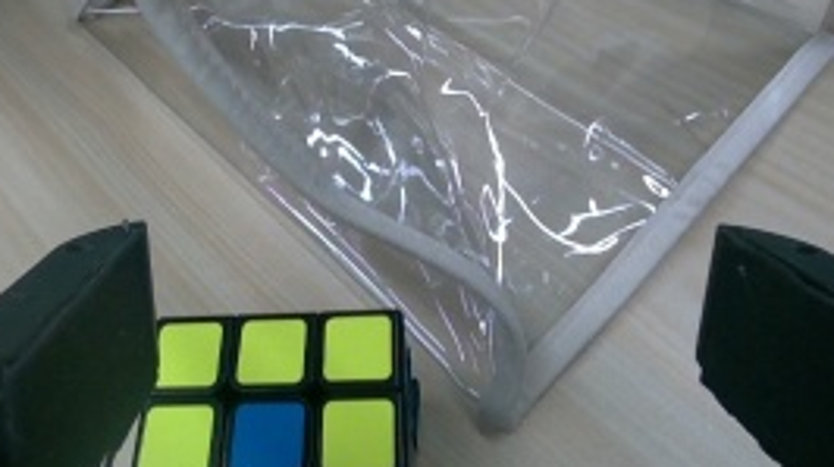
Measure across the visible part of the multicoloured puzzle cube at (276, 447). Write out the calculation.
Physical size ≈ 5.6 cm
Opposite edges: (134, 449), (413, 446)
Size in pixels = √((413 - 134)² + (449 - 446)²) = 279 px
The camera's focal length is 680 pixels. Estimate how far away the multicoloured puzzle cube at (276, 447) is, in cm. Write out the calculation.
Distance = focal length · physical size / size in pixels = 680 · 5.6 / 279 = 13.6 cm
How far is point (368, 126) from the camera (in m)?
0.25
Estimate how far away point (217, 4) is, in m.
0.30
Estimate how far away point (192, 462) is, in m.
0.14
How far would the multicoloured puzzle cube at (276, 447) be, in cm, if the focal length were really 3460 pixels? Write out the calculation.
Distance = focal length · physical size / size in pixels = 3460 · 5.6 / 279 = 69.4 cm
